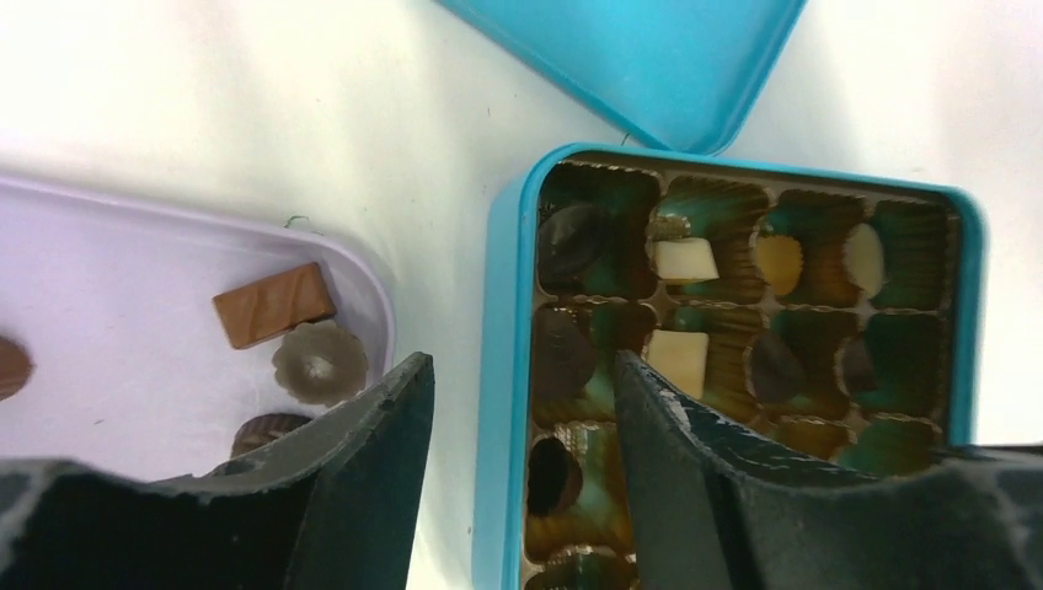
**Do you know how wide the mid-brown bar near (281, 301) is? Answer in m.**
Roughly 0.02 m.

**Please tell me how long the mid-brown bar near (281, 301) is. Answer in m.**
I make the mid-brown bar near (281, 301) about 0.03 m.

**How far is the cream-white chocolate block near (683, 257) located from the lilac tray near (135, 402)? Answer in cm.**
20 cm or so.

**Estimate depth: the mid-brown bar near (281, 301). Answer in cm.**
The camera is 18 cm from the mid-brown bar near (281, 301).

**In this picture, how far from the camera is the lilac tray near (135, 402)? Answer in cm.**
Depth: 18 cm.

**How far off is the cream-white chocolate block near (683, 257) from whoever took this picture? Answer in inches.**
Depth: 8 in.

